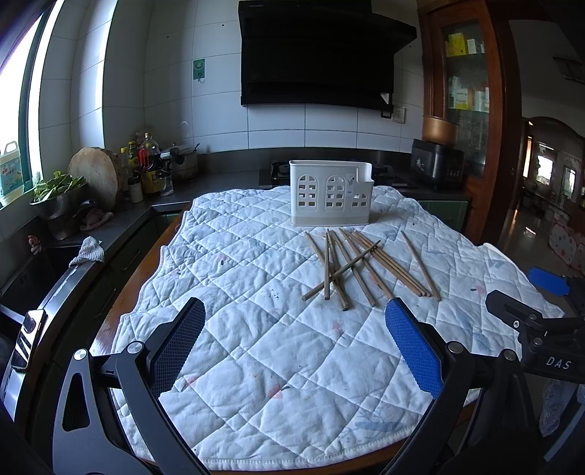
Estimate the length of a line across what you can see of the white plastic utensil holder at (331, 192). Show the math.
Physical size ≈ 19.0 cm
Edge pixels: (290, 193), (372, 193)
Size in the image = 372 − 290 = 82 px
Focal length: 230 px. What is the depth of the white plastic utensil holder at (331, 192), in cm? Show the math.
Depth = focal length × physical size ÷ size in the image = 230 × 19.0 ÷ 82 = 53.3 cm
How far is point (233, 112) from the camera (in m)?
1.114
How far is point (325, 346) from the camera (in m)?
0.239
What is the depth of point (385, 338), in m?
0.240
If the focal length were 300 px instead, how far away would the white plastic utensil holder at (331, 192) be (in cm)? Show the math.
Depth = focal length × physical size ÷ size in the image = 300 × 19.0 ÷ 82 = 69.5 cm
